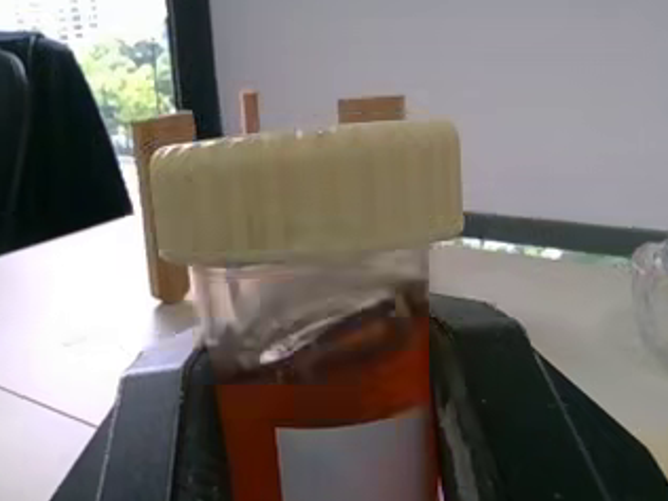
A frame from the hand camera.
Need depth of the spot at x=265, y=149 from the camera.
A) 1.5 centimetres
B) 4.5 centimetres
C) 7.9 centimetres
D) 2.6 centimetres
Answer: C
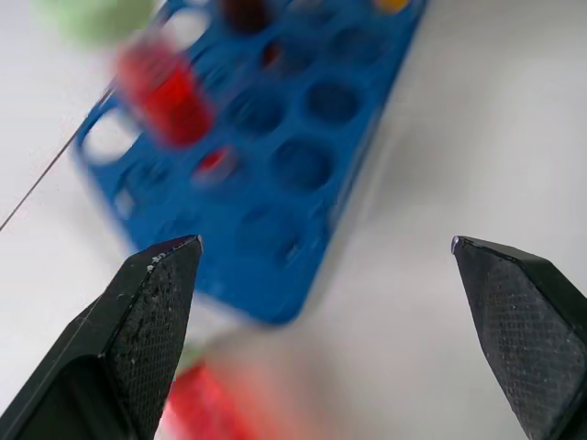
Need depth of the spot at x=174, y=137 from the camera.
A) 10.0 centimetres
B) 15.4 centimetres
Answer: B
